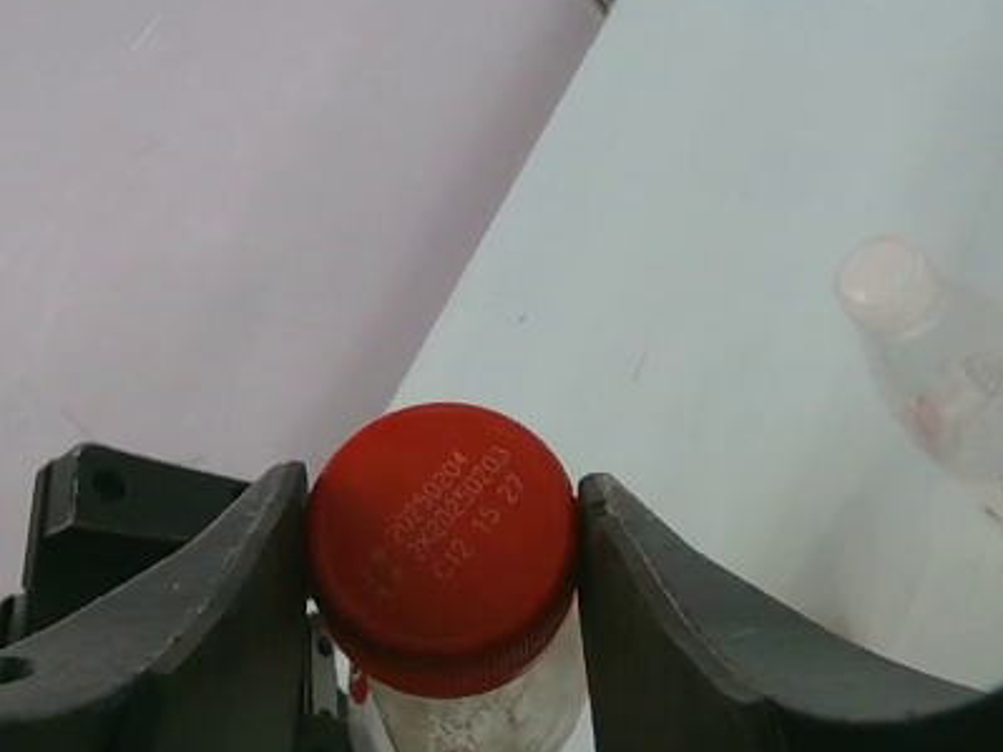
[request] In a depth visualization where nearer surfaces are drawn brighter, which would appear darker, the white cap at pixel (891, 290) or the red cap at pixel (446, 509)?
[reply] the white cap
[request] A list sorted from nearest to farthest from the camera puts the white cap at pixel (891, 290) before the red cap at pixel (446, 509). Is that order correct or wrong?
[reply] wrong
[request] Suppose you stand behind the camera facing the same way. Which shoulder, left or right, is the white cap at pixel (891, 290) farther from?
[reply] left
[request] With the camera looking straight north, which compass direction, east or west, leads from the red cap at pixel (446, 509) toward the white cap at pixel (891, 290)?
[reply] east
